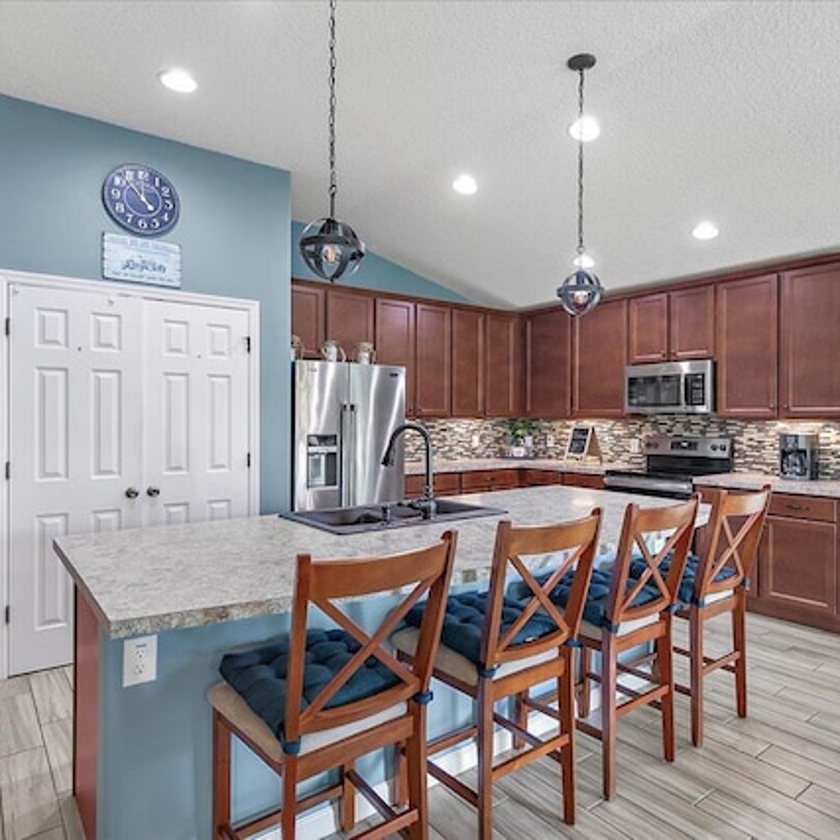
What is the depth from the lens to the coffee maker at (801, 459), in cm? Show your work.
Edge pixels: (798, 432), (798, 480)
Actual span across the line of sight ≈ 33.8 cm
Span in the image = 480 − 432 = 48 px
Focal length ≈ 630 px
Depth = focal length × actual span ÷ span in the image = 630 × 33.8 ÷ 48 = 443.6 cm
